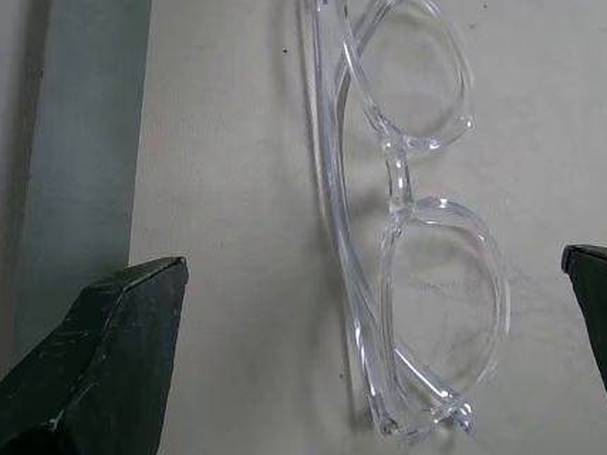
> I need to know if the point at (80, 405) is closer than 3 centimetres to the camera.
No.
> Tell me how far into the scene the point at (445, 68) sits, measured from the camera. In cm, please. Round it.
16 centimetres.
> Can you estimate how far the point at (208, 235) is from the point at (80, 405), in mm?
85 millimetres.
